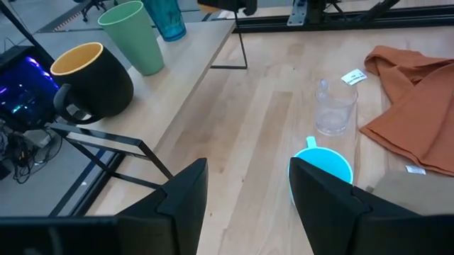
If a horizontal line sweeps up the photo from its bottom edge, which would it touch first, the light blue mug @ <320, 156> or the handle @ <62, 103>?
The light blue mug

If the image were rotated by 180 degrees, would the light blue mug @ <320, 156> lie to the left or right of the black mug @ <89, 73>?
Left

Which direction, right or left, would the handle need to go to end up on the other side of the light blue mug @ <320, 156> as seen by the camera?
Right

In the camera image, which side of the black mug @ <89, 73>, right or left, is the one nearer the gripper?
Right

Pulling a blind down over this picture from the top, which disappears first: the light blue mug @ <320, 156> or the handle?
The handle

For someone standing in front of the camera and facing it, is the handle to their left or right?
Right

